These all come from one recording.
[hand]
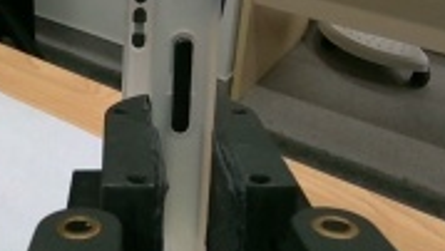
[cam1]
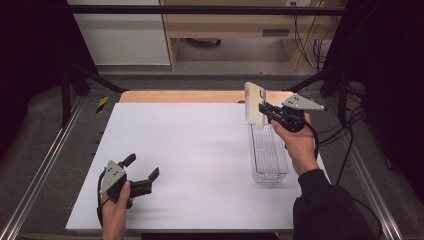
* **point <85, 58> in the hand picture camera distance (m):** 1.76
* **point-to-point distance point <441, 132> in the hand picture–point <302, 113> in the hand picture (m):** 0.38
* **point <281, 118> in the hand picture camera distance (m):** 1.62
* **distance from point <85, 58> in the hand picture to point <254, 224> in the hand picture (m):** 1.76
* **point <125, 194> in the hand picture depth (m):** 0.07
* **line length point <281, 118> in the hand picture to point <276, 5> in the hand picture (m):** 0.34
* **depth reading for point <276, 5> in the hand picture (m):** 1.46
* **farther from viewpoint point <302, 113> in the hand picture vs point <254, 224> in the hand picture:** point <302, 113> in the hand picture
